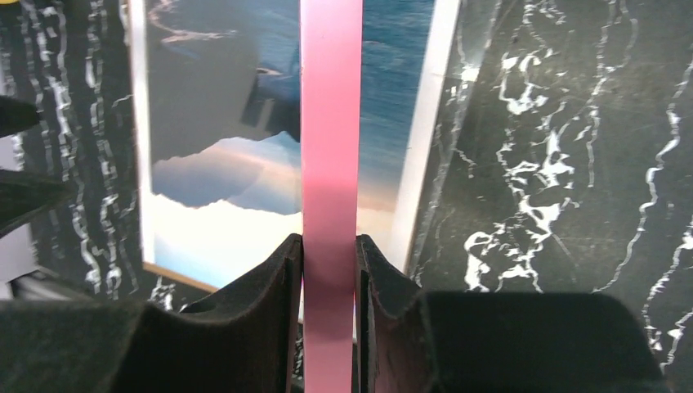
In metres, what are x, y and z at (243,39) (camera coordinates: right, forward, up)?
(-0.088, 0.302, 0.137)

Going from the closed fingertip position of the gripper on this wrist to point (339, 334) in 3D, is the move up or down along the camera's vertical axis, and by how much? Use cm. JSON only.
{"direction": "down", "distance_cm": 3.7}

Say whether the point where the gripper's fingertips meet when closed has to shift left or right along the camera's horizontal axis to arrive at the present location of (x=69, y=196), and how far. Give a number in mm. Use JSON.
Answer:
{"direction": "left", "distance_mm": 132}

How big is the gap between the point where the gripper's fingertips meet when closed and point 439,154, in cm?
15.7

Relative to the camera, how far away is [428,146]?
27.4 cm

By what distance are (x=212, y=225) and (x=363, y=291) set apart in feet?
1.00

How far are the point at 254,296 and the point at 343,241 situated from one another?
5.7 cm

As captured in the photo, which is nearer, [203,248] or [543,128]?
[543,128]

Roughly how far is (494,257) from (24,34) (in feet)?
1.78

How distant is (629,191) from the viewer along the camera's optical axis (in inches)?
9.43

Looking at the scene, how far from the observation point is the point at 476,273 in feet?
0.95

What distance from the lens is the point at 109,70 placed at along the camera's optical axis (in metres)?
0.36

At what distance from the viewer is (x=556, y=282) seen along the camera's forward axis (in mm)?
270

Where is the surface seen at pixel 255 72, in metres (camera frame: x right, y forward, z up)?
(-0.080, 0.306, 0.111)

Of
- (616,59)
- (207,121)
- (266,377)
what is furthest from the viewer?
(207,121)

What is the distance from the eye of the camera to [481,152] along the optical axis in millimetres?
265

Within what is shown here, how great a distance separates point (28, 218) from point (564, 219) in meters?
0.32

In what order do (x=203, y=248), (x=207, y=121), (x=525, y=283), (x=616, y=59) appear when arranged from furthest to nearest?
(x=203, y=248) > (x=207, y=121) > (x=525, y=283) > (x=616, y=59)

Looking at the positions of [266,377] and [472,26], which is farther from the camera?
[472,26]

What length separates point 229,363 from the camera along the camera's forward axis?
0.05 metres

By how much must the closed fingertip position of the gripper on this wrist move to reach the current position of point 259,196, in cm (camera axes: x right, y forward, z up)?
(-7.6, 18.8, 2.2)

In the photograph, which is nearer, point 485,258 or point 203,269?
point 485,258

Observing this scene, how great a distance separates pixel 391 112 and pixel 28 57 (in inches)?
16.88

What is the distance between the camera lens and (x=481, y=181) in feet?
0.89

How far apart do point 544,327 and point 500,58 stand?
10.08 inches

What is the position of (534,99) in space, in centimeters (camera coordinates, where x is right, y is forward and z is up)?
(13.0, 24.5, 7.0)

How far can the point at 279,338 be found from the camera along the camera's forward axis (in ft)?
0.30
